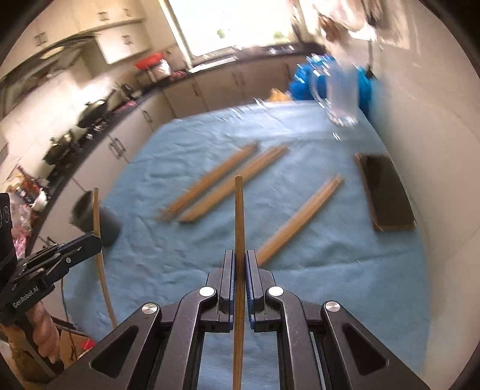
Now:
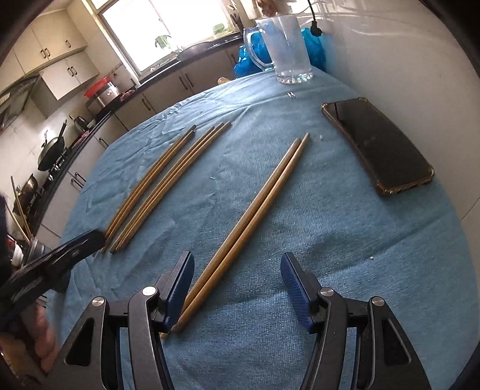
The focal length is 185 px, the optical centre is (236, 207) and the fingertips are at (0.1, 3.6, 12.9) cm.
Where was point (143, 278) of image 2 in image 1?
[212, 246]
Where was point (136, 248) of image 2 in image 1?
[206, 224]
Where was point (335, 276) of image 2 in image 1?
[337, 266]
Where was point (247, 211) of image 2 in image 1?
[294, 217]
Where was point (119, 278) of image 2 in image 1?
[186, 243]
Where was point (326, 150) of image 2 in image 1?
[350, 191]
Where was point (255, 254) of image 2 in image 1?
[296, 244]
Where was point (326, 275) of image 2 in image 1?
[332, 264]
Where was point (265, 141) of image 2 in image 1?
[311, 172]
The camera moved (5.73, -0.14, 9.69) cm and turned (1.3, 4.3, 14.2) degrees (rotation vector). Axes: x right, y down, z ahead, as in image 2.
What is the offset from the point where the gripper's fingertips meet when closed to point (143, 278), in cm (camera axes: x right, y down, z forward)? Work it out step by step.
Match in image 1: (212, 246)
Lens distortion: too large to triangulate
Estimated depth ≈ 16.5 cm
Right of the camera ≈ -9.7 cm
Down from the camera ≈ 7.4 cm
Offset = (right, down, depth) - fingertips = (-9.7, 7.4, 16.5) - (0.1, 3.6, 12.9) = (-9.8, 3.8, 3.6) cm
If I closed now, would that point be between the fingertips? no
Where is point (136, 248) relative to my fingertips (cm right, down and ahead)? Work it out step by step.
Match in image 1: (206, 224)
Lens distortion: too large to triangulate
Estimated depth ≈ 19.3 cm
Right of the camera ≈ -11.8 cm
Down from the camera ≈ 4.9 cm
Offset = (right, down, depth) - fingertips = (-11.8, 4.9, 19.3) - (0.1, 3.6, 12.9) = (-11.9, 1.3, 6.4) cm
If I closed now, would that point be between the fingertips? no
